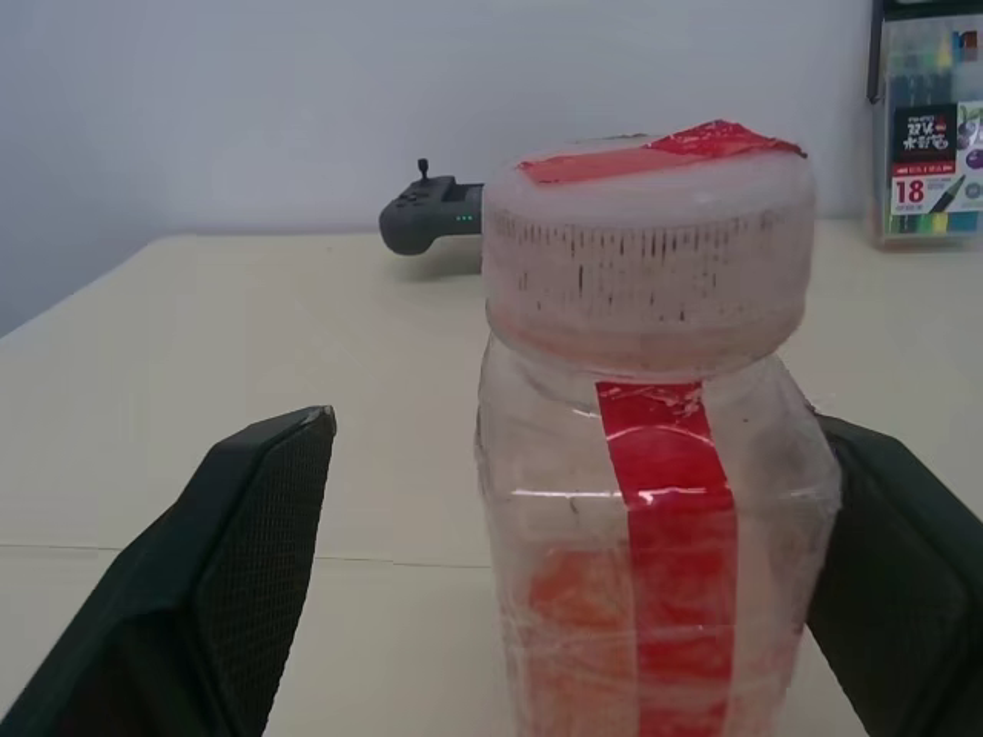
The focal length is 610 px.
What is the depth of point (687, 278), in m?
0.060
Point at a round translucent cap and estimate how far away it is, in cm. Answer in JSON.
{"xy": [670, 269], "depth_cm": 6.0}
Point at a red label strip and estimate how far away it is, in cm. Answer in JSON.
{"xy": [678, 495], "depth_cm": 6.3}
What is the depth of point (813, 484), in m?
0.073
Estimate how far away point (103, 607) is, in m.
0.056
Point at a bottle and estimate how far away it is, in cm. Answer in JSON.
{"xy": [656, 337], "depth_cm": 6.4}
